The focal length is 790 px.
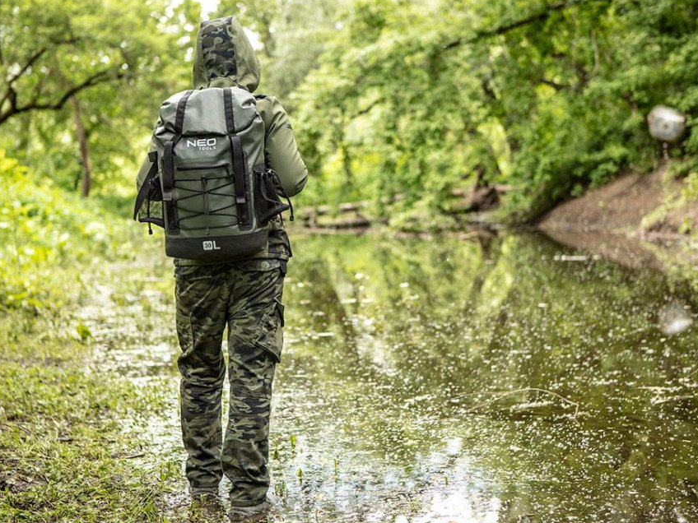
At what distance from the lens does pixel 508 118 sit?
878 inches

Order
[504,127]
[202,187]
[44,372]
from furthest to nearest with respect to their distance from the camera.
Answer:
[504,127] → [44,372] → [202,187]

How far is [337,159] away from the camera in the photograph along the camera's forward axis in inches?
1155

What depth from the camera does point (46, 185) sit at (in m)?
18.1

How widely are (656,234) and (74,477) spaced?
14344 mm

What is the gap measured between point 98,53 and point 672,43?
542 inches

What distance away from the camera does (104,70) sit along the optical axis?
21364mm

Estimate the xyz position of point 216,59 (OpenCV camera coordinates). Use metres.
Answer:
(-0.62, -0.95, 3.66)

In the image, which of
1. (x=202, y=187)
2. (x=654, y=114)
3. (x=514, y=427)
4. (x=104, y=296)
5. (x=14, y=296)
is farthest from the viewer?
(x=654, y=114)

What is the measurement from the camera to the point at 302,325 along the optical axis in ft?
26.4

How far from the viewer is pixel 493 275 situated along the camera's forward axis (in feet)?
37.1

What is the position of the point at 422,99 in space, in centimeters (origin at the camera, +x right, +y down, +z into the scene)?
(182, -402, 1944)

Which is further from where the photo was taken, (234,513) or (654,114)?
(654,114)

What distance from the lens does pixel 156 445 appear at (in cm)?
425

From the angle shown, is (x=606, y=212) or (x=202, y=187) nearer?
(x=202, y=187)

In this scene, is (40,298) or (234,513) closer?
(234,513)

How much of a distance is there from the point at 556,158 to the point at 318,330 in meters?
14.5

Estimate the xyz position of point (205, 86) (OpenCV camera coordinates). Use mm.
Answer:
(-678, -826, 3687)

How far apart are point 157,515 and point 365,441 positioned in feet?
4.53

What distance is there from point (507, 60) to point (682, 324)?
15096 mm

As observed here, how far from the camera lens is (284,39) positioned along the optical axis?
1128 inches

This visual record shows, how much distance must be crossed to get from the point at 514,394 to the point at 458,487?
1653 millimetres

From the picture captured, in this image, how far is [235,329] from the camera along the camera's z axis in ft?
11.8
